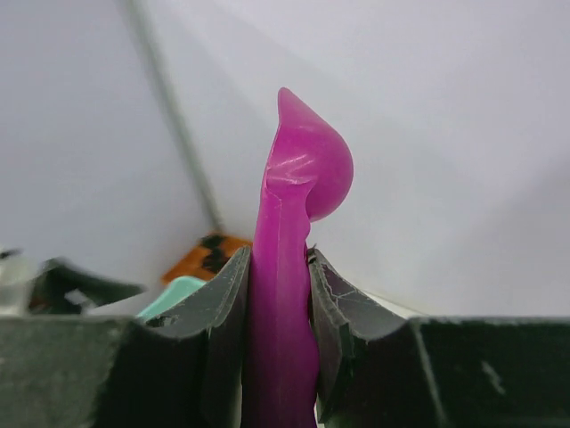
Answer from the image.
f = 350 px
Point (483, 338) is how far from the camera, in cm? About 3.3 cm
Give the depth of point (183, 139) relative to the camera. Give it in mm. About 1067 mm
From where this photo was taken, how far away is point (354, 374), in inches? About 2.2 in
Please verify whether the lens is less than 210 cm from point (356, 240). Yep
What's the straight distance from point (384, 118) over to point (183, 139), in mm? About 660 mm
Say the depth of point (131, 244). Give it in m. About 1.027 m
